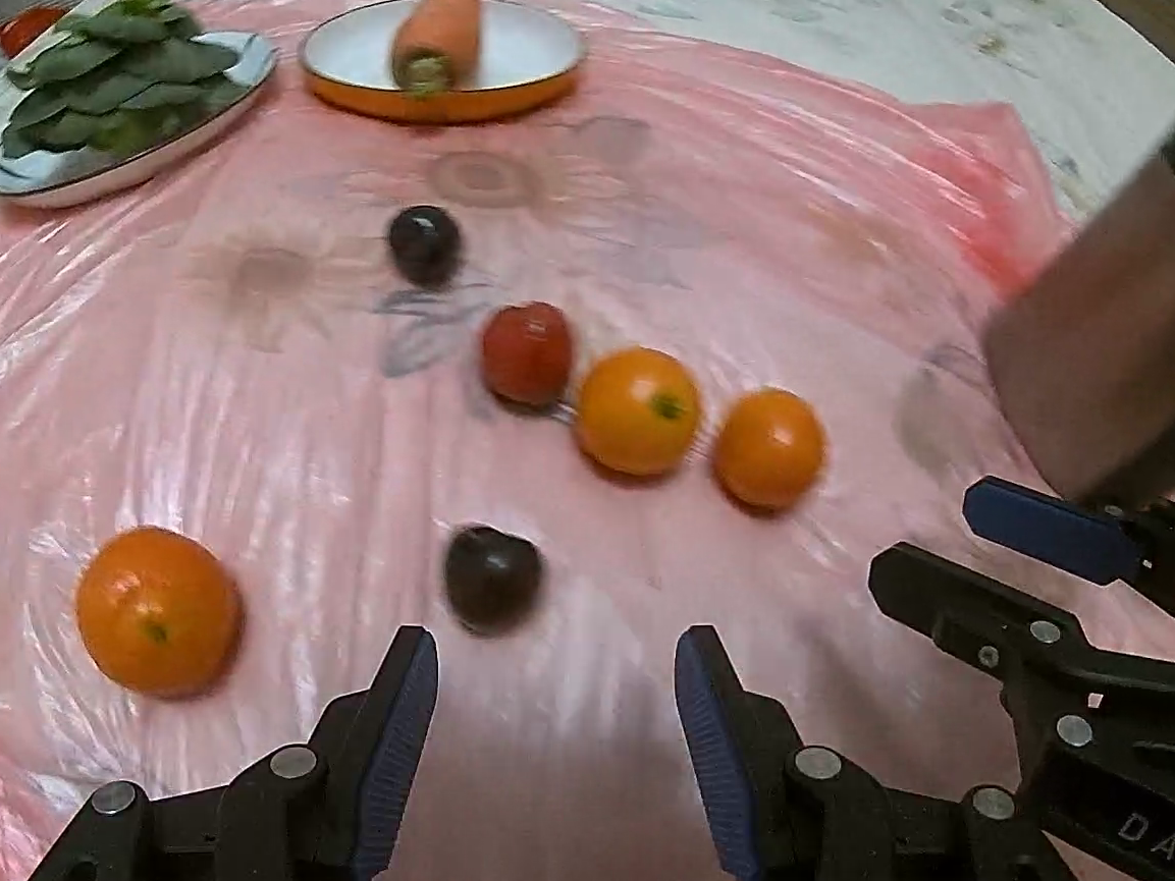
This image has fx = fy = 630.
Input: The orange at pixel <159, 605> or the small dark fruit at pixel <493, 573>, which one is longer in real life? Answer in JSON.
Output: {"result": "orange"}
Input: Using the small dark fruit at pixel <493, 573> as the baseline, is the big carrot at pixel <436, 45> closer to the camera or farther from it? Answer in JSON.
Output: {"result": "farther"}
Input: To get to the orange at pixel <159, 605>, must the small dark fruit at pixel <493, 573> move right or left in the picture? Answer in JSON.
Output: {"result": "left"}
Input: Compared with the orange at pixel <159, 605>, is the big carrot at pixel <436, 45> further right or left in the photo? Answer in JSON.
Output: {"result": "right"}
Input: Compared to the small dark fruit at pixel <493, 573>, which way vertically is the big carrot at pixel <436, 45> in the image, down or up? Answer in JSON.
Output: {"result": "up"}
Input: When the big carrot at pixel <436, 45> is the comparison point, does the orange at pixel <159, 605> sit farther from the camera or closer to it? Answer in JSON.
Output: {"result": "closer"}
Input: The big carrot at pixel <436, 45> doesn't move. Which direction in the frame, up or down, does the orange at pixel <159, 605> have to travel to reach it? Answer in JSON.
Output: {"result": "up"}
